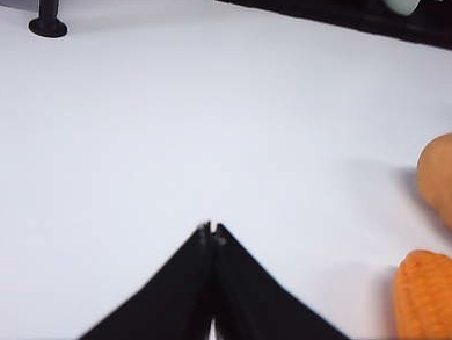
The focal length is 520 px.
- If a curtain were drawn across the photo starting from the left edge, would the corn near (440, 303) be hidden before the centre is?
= no
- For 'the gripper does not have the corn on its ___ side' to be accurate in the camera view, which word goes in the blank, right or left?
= left
